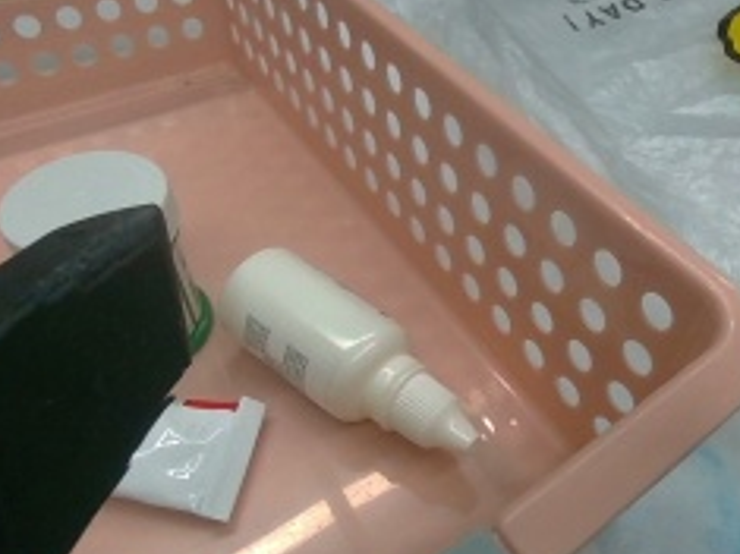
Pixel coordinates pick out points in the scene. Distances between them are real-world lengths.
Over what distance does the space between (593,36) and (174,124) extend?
0.666ft

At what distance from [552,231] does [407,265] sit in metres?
0.085

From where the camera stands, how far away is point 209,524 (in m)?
0.185

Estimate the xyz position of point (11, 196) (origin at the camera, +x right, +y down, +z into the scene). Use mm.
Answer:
(-89, -20, 190)

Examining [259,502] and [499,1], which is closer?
[259,502]

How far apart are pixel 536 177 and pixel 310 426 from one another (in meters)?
0.097

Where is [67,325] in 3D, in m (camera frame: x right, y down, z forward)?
(-0.028, 0.005, 0.070)

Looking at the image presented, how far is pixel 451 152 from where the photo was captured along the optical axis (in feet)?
0.608

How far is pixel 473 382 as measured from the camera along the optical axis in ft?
0.674

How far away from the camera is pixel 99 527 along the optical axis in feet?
0.614

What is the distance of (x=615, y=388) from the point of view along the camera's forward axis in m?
0.158

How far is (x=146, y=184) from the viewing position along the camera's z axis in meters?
0.191

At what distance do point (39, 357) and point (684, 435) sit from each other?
0.288 feet

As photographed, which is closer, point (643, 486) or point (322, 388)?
point (643, 486)

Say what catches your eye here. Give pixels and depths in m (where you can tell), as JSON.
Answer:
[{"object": "white dropper bottle", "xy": [335, 350], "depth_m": 0.183}, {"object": "white-lidded jar", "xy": [89, 203]}, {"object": "small sachet", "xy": [190, 461], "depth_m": 0.188}]

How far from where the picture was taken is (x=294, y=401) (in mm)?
207

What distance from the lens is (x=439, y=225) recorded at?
207mm

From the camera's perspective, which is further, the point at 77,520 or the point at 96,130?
the point at 96,130
